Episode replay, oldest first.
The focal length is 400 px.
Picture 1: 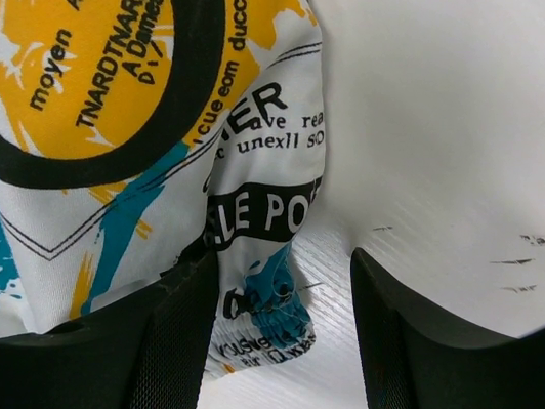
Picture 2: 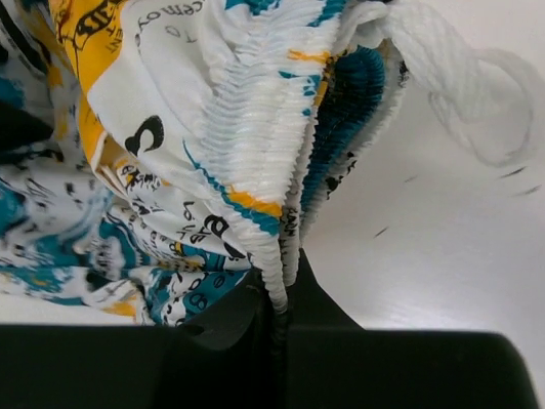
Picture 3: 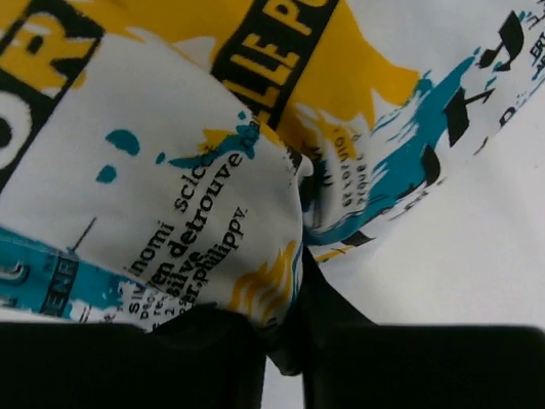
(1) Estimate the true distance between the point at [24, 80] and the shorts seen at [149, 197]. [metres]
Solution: 0.027
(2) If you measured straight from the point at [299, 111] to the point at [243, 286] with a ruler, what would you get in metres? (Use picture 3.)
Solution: 0.051
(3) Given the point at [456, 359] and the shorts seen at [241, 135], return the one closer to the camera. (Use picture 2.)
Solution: point at [456, 359]
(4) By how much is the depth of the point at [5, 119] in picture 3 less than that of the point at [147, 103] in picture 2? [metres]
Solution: 0.062
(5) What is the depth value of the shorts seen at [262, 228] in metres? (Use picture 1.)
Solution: 0.127
